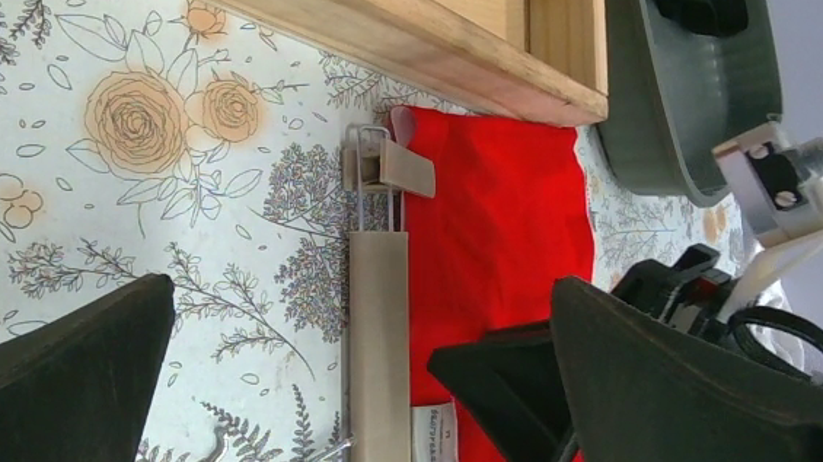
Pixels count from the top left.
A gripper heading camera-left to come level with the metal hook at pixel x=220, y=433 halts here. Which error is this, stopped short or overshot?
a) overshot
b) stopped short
b)
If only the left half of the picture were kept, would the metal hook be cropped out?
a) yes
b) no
b)
